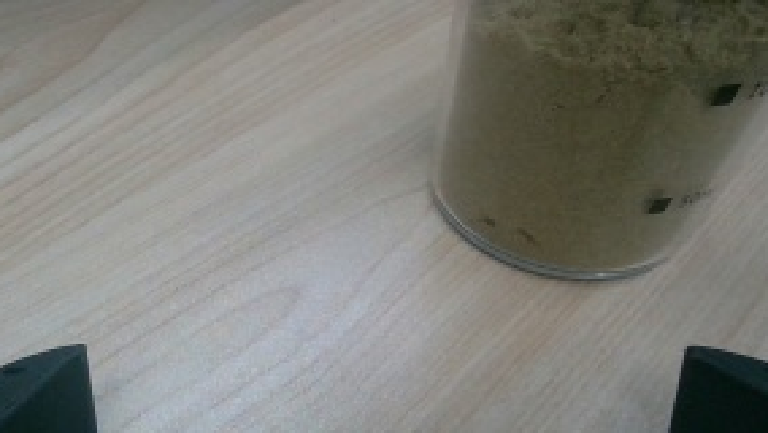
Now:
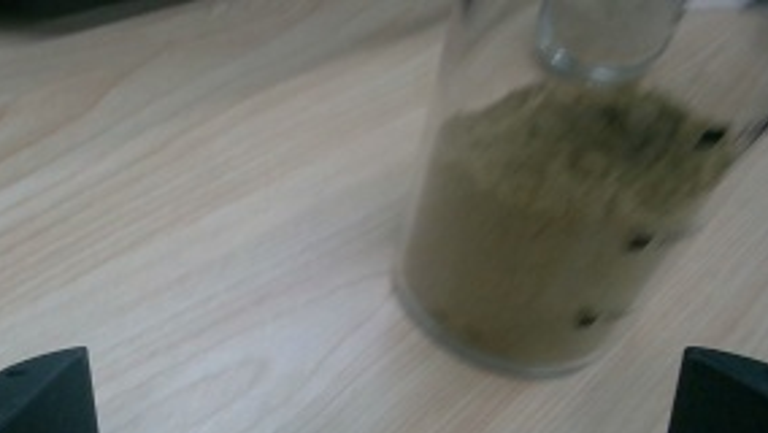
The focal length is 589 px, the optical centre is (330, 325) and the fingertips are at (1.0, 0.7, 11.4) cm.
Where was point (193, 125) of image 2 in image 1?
[200, 59]
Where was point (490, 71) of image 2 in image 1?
out of view
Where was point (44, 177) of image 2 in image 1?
[47, 123]
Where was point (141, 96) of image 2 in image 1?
[143, 34]
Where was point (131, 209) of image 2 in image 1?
[141, 147]
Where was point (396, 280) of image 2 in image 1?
[434, 193]
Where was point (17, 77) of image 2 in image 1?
[12, 28]
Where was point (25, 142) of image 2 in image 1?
[25, 91]
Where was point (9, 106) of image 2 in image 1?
[6, 58]
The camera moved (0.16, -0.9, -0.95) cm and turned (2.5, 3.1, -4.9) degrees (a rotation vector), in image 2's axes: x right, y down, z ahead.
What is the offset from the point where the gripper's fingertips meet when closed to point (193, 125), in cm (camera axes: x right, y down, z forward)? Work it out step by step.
Same point in image 1: (200, 59)
Lens distortion: small
With the camera's turn undone = (200, 59) rotated by (-2.5, -3.1, 4.9) degrees = (191, 75)
Parallax in y = 75 - 125 = -50 px
Pixels from centre = 75 - 325 = -250 px
Depth = (focal length * move down - pixels from centre * move ahead) / parallax = (589 * (-0.9) - (-250) * (-0.95)) / (-50) = (-530.1 - 237.5) / (-50) = -767.6 / (-50) = 15.4 cm
Right of the camera = (x - centre x) * depth / focal length = (193 - 330) * 15.4 / 589 = -3.6 cm
Down from the camera = (y - centre y) * depth / focal length = (125 - 325) * 15.4 / 589 = -5.2 cm
Offset = (right, down, depth) - fingertips = (-3.6, -5.2, 15.4) - (1.0, 0.7, 11.4) = (-4.6, -5.9, 4.0) cm
Is that point where the fingertips would close? no
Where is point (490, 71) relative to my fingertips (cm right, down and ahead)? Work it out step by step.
Same point in image 1: out of view, so can't triangulate
Depth ≈ 8.1 cm
Right of the camera = (x - centre x) * depth / focal length = (490 - 330) * 8.1 / 589 = 2.2 cm
Down from the camera = (y - centre y) * depth / focal length = (71 - 325) * 8.1 / 589 = -3.5 cm
Offset = (right, down, depth) - fingertips = (2.2, -3.5, 8.1) - (1.0, 0.7, 11.4) = (1.2, -4.2, -3.3) cm
Is that point where the fingertips would close? no
